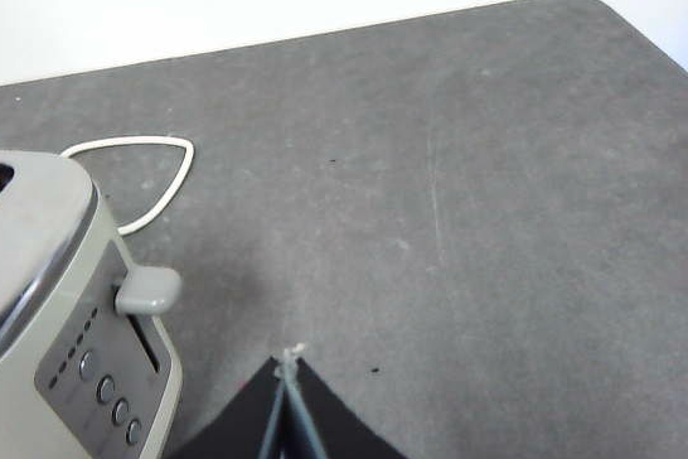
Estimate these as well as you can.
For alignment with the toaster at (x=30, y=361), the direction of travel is left.
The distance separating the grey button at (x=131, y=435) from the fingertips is 19.8cm.
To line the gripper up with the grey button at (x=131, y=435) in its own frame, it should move 8.5cm left and 12.3cm down.
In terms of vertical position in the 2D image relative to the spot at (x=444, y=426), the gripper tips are further up.
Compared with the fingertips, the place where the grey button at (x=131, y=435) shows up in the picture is lower.
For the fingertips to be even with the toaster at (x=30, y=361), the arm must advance 7.9cm.
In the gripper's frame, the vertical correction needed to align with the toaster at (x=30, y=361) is 4.6cm down.
